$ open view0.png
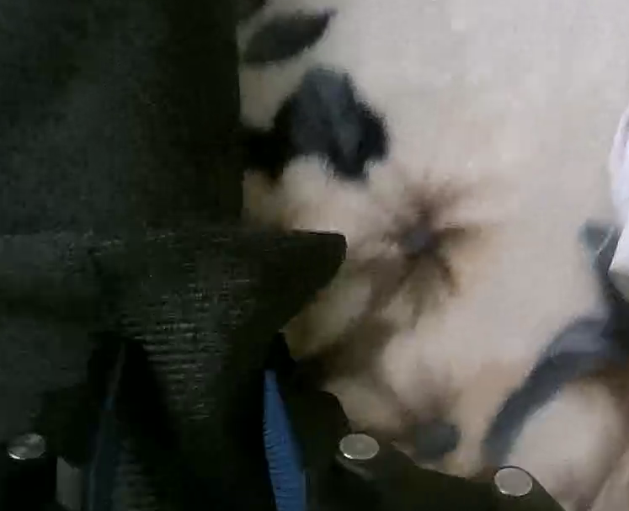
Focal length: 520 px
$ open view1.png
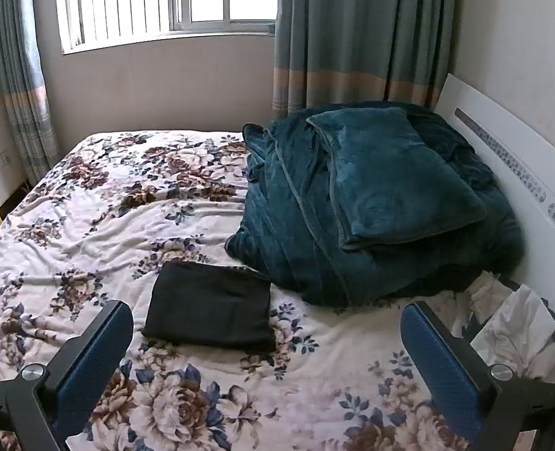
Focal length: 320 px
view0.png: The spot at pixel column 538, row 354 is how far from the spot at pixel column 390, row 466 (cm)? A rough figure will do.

They're about 9 centimeters apart.

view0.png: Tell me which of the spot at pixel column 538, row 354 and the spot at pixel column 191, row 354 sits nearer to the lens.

The closer one is the spot at pixel column 191, row 354.

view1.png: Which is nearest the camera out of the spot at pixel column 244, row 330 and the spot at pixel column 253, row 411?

the spot at pixel column 253, row 411

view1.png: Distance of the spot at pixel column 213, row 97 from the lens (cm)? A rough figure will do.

Depth: 171 centimeters.

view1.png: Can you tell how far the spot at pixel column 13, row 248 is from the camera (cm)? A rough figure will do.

It's about 87 centimeters away.

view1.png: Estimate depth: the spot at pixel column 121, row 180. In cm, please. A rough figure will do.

Roughly 122 centimeters from the viewpoint.

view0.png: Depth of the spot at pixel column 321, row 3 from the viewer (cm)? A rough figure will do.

Around 16 centimeters.

